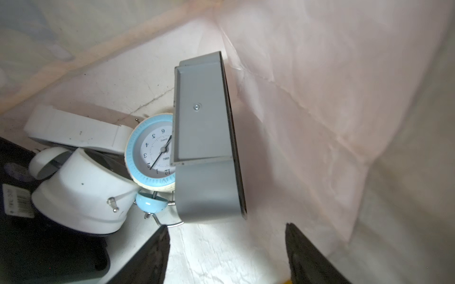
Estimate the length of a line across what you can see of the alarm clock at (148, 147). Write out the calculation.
Real span ≈ 7.3 cm
Edge pixels: (147, 118), (151, 190)
Apparent span = √((151 − 147)² + (190 − 118)²) = 72 px
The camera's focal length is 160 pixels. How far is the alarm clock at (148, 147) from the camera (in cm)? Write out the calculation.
Distance from the camera = focal length × real span / apparent span = 160 × 7.3 / 72 = 16.2 cm
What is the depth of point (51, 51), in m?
0.135
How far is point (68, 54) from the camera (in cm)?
14.7
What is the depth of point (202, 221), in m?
0.103
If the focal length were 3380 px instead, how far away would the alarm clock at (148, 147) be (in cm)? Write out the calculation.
Distance from the camera = focal length × real span / apparent span = 3380 × 7.3 / 72 = 342.7 cm
